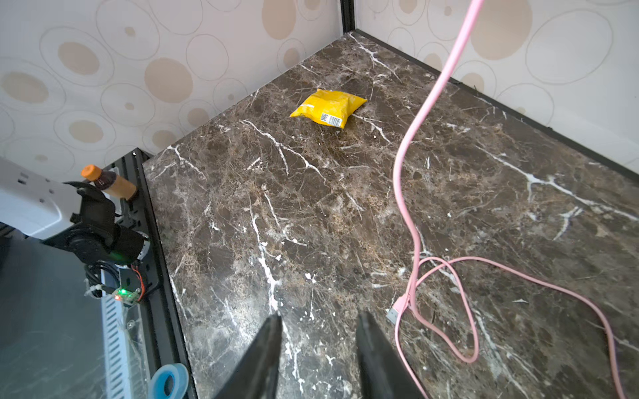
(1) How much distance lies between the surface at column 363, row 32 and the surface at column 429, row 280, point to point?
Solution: 0.697 m
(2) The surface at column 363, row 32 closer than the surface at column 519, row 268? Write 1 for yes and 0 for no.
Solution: 0
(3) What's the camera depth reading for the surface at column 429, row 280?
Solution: 0.332 m.
